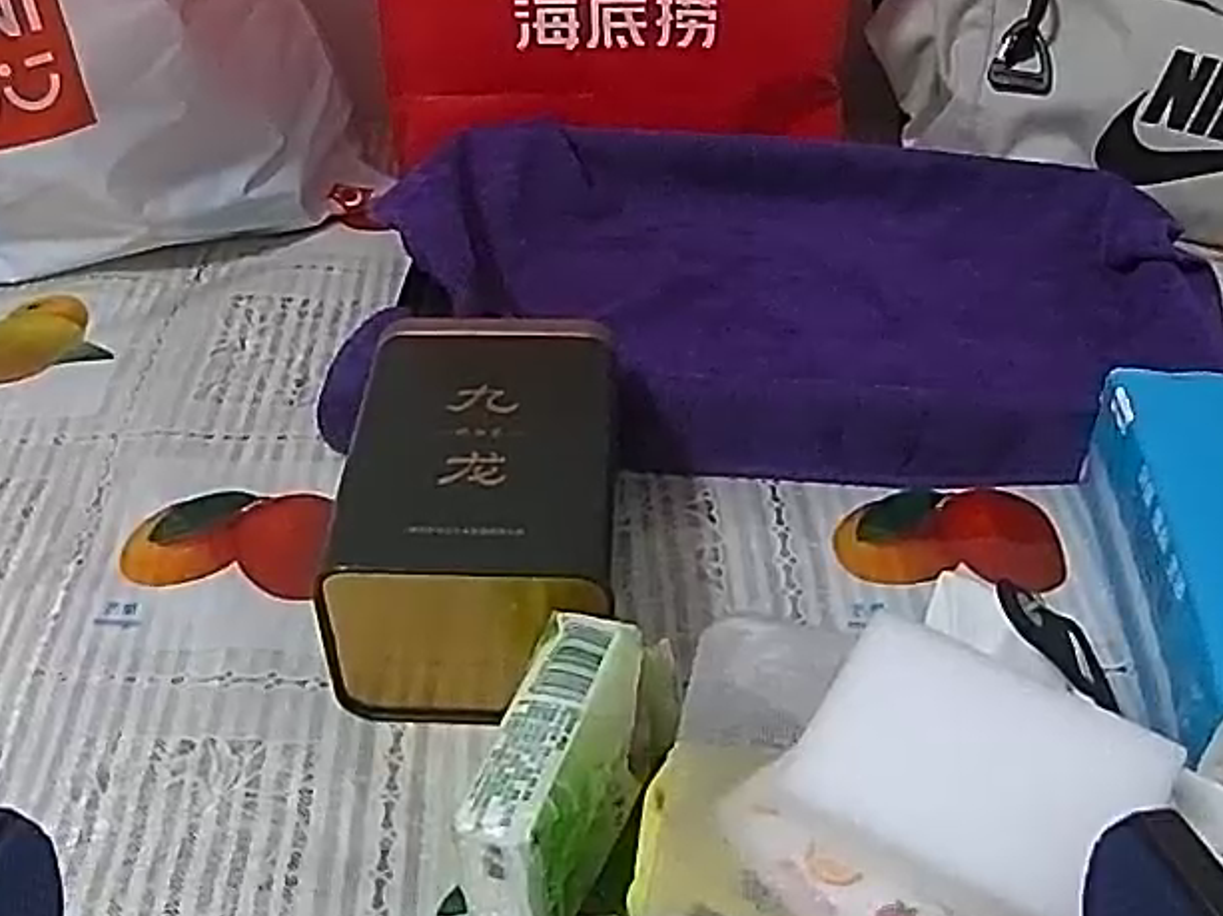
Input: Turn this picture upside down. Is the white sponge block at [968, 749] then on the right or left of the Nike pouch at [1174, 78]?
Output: right
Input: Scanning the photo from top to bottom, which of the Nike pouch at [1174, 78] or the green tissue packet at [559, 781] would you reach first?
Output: the Nike pouch
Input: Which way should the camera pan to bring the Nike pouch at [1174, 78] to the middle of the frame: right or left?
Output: right
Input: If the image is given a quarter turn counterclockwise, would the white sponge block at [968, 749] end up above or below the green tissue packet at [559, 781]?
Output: above
